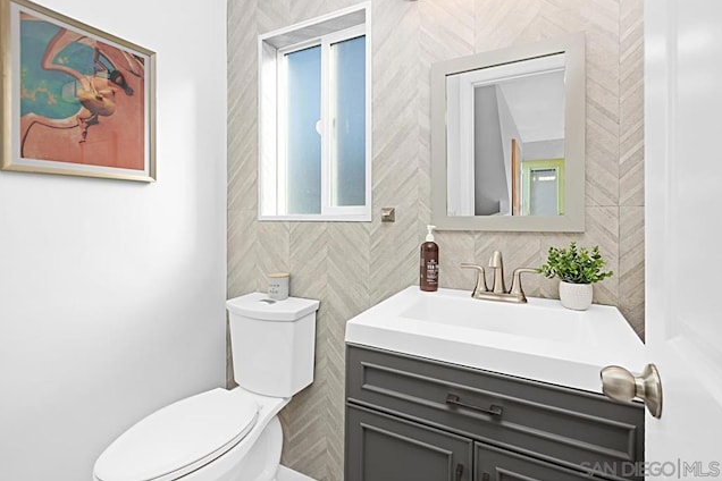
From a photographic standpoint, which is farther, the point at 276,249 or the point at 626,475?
the point at 276,249

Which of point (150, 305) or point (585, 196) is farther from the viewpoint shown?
point (150, 305)

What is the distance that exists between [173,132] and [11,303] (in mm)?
911

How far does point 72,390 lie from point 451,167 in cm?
164

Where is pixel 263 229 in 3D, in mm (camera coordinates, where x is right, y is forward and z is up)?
(-488, 1883, 54)

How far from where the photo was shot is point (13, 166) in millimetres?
1222

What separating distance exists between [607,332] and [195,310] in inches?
67.2

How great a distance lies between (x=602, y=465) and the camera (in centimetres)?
71

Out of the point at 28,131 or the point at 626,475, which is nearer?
the point at 626,475

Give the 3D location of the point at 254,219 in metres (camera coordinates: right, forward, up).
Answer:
(-0.54, 1.91, 0.11)

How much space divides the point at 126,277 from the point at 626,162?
1.87 metres

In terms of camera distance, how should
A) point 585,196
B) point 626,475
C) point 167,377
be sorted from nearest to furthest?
1. point 626,475
2. point 585,196
3. point 167,377

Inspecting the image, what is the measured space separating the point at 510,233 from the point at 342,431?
110 cm

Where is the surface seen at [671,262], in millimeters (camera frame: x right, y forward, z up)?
(357, 429, -25)

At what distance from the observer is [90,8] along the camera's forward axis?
142cm

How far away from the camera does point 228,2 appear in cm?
198

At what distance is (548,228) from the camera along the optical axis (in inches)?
48.7

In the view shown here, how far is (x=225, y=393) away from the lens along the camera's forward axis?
1.53 m

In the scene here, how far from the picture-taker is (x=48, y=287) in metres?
1.32

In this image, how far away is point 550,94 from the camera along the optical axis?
124cm

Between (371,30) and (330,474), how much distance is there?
1.94 metres

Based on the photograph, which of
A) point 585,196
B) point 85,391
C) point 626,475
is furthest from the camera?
point 85,391

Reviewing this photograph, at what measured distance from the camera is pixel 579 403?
0.73 meters
